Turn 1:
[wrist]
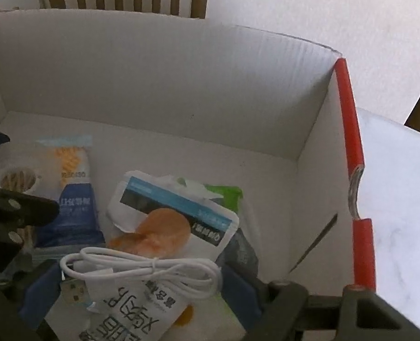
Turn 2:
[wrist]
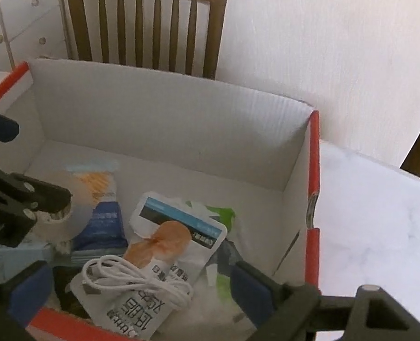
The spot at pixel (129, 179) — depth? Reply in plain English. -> Maybe 34.7 cm.
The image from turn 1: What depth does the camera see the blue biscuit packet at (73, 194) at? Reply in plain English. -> Around 21.9 cm.
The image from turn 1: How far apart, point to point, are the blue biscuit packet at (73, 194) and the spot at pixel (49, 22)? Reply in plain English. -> About 12.8 cm apart.
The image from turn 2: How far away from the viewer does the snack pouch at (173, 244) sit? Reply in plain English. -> The depth is 25.2 cm.
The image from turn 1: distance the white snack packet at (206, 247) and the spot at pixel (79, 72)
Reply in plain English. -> Around 17.0 cm, point to point.
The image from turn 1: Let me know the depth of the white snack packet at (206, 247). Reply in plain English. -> The depth is 18.2 cm.
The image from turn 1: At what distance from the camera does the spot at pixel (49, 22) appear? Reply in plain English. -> Approximately 21.7 cm.
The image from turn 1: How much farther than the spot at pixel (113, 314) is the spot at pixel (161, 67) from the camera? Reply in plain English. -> Close to 8.0 cm.
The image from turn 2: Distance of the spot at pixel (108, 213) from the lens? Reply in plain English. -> It's 28.8 cm away.
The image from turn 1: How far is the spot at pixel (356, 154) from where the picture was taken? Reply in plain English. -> The camera is 16.0 cm from the spot at pixel (356, 154).
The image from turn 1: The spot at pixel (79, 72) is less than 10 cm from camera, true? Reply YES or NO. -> NO
